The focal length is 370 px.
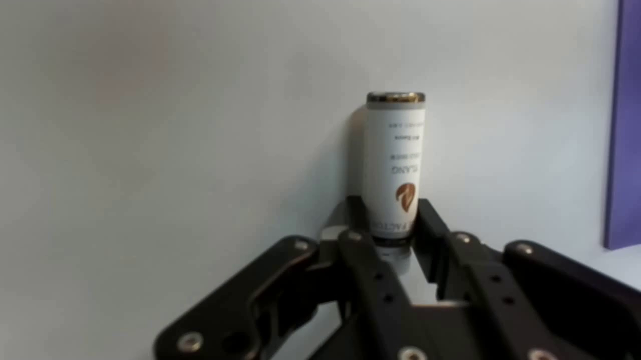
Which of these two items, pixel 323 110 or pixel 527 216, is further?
pixel 527 216

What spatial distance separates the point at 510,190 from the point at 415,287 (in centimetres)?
6.8

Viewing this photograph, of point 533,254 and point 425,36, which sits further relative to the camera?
point 425,36

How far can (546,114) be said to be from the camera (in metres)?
0.176

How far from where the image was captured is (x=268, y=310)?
101 mm

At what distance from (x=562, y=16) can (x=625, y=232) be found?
0.121 m

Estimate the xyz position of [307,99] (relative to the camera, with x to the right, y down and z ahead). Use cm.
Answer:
(-0.6, -3.6, 15.9)

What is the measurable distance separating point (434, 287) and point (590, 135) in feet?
0.356

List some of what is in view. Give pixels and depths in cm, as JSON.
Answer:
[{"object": "small white bottle", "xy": [393, 165], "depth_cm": 14.5}]

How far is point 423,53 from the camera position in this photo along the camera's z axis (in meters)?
0.161

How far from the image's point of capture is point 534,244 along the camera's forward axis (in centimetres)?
12.2

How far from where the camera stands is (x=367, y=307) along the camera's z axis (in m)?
0.086

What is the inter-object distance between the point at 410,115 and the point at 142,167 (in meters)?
0.113

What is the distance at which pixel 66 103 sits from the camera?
0.146 meters

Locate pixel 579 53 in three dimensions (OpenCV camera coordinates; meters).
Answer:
(0.119, -0.060, 0.170)

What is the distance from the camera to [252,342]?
3.31 inches

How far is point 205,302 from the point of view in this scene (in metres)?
0.094

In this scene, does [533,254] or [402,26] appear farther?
[402,26]
